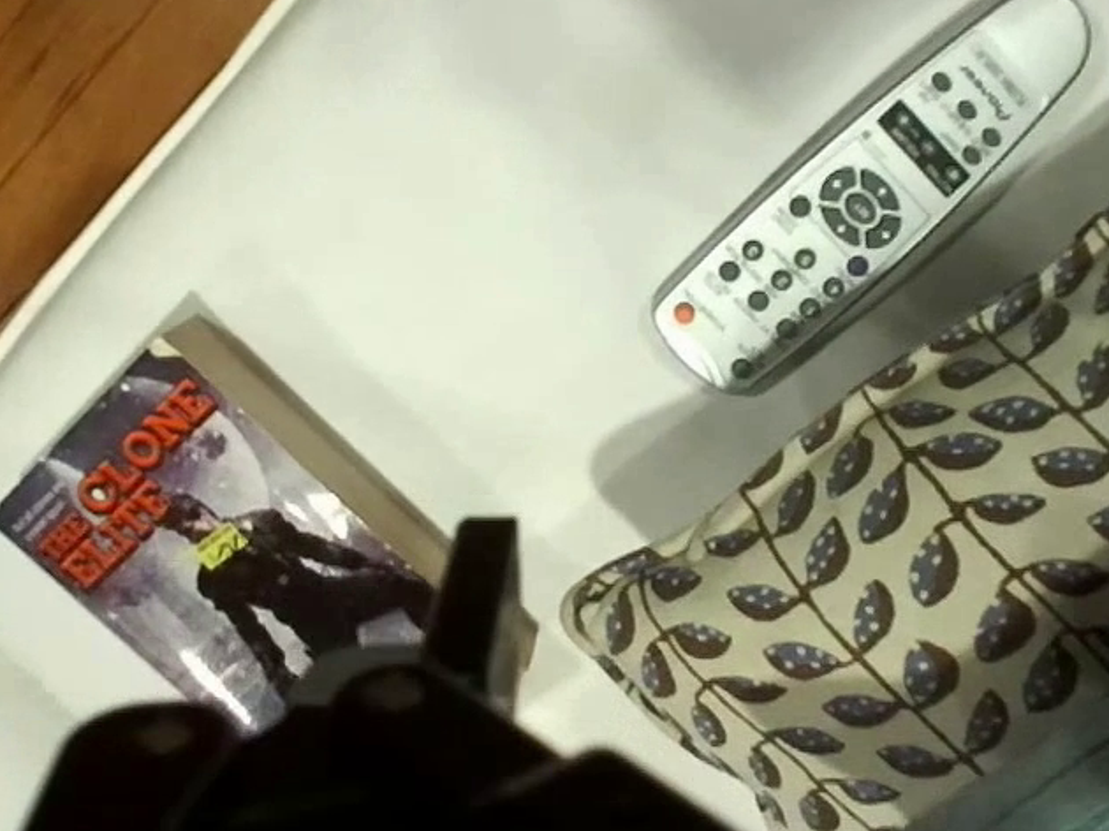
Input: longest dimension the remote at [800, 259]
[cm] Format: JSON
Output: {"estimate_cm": 16.6}
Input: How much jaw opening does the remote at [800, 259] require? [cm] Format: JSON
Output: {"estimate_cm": 5.4}
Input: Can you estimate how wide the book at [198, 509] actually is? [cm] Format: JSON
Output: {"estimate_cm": 12.1}
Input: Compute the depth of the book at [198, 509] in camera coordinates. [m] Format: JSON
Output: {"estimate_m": 0.447}
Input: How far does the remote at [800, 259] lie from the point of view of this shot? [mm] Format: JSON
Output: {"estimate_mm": 425}
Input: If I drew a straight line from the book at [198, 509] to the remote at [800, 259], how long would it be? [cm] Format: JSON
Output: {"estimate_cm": 22.3}
